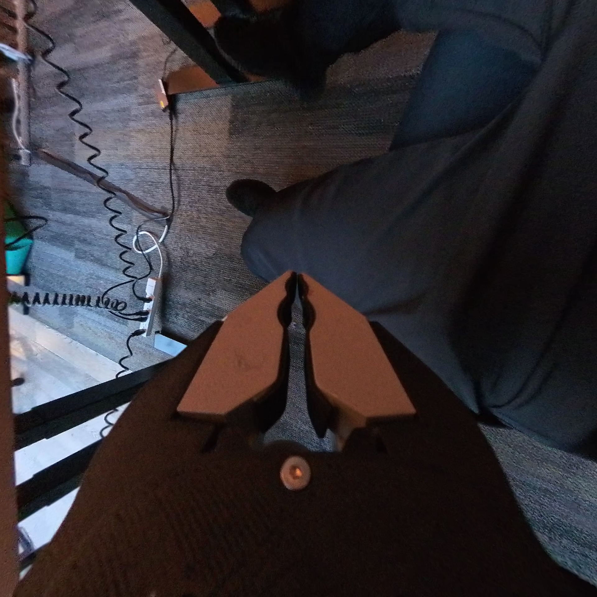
Depth to the spot at pixel (144, 99), please. About 105.0 centimeters.
Please verify whether the lens is less than 10 centimeters from the spot at pixel (375, 202). Return a boolean. false
How far is the spot at pixel (483, 387) from me, looking through this camera? Roughly 16.7 centimeters.
At what distance from the camera does the spot at pixel (120, 62) appear? 108.6 centimeters, roughly.
Camera distance of the spot at pixel (374, 165)? The camera is 21.3 centimeters from the spot at pixel (374, 165).
Could you work out the distance between the spot at pixel (483, 387) and the spot at pixel (375, 202)? Just about 15.2 centimeters.
The spot at pixel (447, 160) — depth? Approximately 17.2 centimeters.
How far does the spot at pixel (151, 90) lie from the point of view of this shot? 102.7 centimeters or so.
